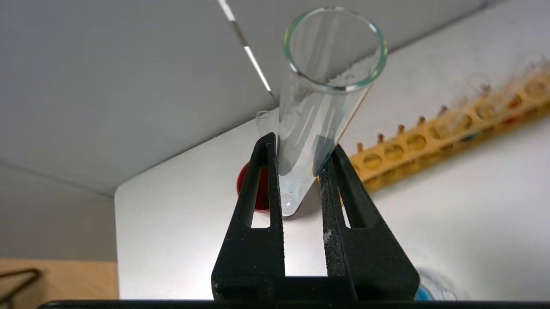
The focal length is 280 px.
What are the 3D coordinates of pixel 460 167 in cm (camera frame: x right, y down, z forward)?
(27.2, 2.2, 39.8)

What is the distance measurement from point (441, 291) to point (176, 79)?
0.457 meters

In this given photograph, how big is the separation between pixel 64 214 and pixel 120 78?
0.411 metres

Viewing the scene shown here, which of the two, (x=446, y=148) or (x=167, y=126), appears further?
(x=167, y=126)

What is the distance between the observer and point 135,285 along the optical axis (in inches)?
18.85

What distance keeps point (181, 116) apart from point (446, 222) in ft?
1.429

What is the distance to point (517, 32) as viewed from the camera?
447mm

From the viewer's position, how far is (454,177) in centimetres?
39.5

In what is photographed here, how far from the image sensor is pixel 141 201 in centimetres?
54.5

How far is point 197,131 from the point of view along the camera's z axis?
51.9 cm

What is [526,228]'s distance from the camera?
0.348 meters

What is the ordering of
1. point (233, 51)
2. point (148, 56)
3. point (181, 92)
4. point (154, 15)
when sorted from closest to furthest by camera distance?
point (154, 15), point (148, 56), point (233, 51), point (181, 92)

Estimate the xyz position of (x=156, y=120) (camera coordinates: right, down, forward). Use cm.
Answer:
(-19.5, -5.3, 46.5)

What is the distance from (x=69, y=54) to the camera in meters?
0.330

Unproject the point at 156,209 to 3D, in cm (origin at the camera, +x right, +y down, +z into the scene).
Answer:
(-22.1, 10.9, 52.7)

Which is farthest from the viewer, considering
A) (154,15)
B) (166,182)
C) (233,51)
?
(166,182)

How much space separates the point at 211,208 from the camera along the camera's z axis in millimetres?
493

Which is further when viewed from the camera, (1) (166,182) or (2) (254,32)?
(1) (166,182)

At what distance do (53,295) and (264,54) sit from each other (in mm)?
1819

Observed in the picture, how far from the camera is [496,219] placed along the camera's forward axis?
0.361m

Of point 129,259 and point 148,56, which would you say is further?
point 129,259

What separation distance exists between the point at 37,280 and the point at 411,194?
2016 mm

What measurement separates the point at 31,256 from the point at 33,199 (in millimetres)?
328
